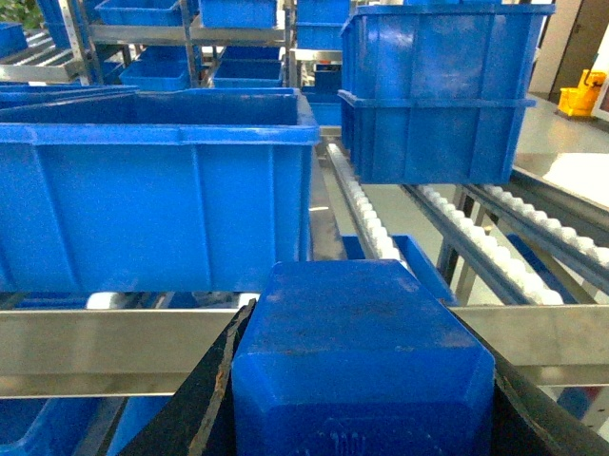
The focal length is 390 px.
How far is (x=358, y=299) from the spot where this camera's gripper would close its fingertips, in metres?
0.015

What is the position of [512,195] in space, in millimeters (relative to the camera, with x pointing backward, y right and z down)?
(-811, 422, -91)

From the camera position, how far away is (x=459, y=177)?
81.5 cm

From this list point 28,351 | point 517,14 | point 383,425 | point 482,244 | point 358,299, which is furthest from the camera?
point 517,14

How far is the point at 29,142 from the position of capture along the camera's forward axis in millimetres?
317

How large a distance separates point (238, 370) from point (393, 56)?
0.765m

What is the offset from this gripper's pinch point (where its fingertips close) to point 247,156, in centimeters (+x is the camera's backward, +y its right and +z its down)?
(-24.3, -6.7, -9.6)

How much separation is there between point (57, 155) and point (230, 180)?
0.149 meters

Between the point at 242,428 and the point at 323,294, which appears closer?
the point at 242,428

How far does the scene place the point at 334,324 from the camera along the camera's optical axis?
76 millimetres

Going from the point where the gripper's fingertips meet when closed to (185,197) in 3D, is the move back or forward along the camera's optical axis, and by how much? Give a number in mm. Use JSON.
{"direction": "forward", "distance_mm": 256}

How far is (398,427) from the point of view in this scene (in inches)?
2.45

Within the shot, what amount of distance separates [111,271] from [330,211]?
30.6 centimetres

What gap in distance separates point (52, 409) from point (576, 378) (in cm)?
83.5

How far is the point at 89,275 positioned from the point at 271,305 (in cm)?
37.7

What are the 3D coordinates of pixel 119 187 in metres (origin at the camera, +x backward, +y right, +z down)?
(-0.349, -0.176, -0.046)

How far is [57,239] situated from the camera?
368 mm

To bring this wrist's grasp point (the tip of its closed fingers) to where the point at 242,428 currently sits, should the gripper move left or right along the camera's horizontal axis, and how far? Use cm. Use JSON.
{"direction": "left", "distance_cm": 2.1}

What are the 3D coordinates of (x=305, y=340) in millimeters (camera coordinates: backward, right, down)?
(-70, -1, 19)

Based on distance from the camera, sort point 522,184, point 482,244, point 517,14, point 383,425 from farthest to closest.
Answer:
point 522,184, point 517,14, point 482,244, point 383,425

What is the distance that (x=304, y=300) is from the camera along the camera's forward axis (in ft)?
0.288

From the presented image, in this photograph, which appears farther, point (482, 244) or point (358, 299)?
point (482, 244)

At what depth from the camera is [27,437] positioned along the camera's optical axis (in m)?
0.659

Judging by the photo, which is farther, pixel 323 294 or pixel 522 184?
pixel 522 184

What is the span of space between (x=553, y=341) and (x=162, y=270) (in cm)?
39.4

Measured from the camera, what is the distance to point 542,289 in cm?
43.0

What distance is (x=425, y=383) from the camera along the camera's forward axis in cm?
6.5
